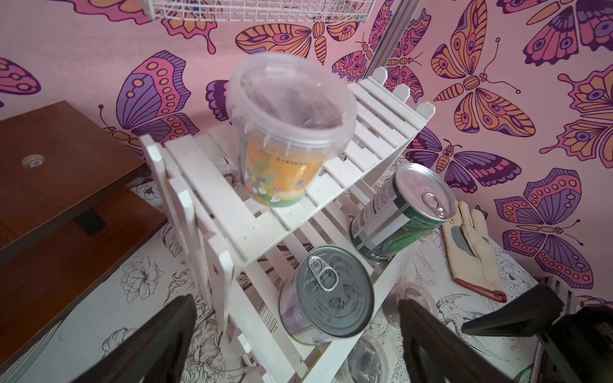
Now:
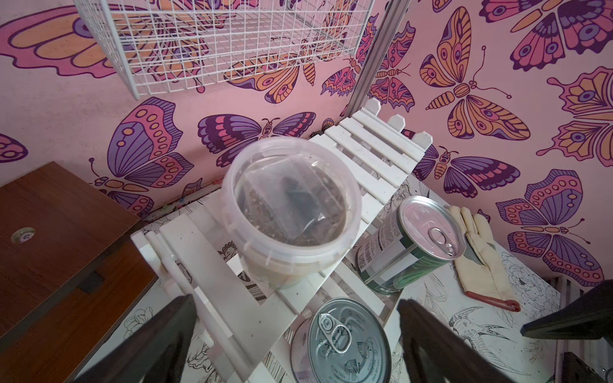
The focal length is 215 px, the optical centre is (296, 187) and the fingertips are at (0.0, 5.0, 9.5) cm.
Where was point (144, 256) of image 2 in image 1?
[152, 156]
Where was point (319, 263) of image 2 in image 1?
[313, 150]
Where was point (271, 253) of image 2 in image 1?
[271, 131]
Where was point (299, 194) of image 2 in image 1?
[300, 102]
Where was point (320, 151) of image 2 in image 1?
[322, 75]
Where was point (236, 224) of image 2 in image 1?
[240, 107]
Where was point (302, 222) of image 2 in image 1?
[301, 122]
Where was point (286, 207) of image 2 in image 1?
[287, 108]
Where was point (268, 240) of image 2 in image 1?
[270, 117]
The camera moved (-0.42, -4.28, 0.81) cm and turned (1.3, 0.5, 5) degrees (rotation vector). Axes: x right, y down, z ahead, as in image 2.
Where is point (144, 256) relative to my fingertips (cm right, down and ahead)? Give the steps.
Same point in image 1: (152, 156)
Lens distortion: small, but non-square pixels can throw off triangulation
Depth ≈ 12.2 cm
Right of the camera ≈ -8.6 cm
Down from the camera ≈ 3.7 cm
Offset = (right, down, depth) − fingertips = (-8.6, 3.7, 12.2) − (0.0, 5.0, 9.5) = (-8.6, -1.3, 2.7) cm
Would closing now pinch that exact spot? no
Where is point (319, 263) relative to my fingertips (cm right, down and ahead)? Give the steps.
Same point in image 1: (313, 150)
Lens distortion: small
Corrected for the turn = (313, 150) rotated by (-1.3, -0.5, -5) degrees = (308, 154)
Parallax in y = 154 − 263 = -109 px
Pixels from centre = 154 − 187 = -33 px
Depth = (focal length × move down − pixels from centre × move ahead) / parallax = (215 × (-4.28) − (-33) × 0.81) / (-109) = (-920.2 − (-26.73)) / (-109) = -893.47 / (-109) = 8.2 cm
Right of the camera ≈ 0.9 cm
Down from the camera ≈ 2.7 cm
Offset = (right, down, depth) − fingertips = (0.9, 2.7, 8.2) − (0.0, 5.0, 9.5) = (0.9, -2.3, -1.3) cm
Would closing now pinch that exact spot? no
